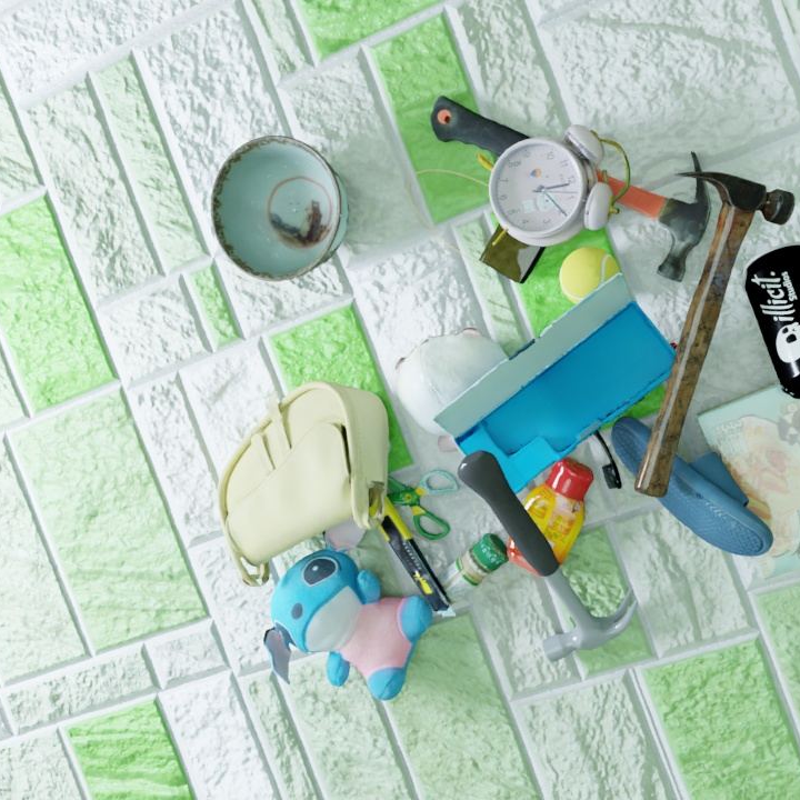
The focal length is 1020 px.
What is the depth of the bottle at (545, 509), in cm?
116.2
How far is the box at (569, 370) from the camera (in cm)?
105.0
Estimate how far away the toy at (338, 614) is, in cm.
121.5
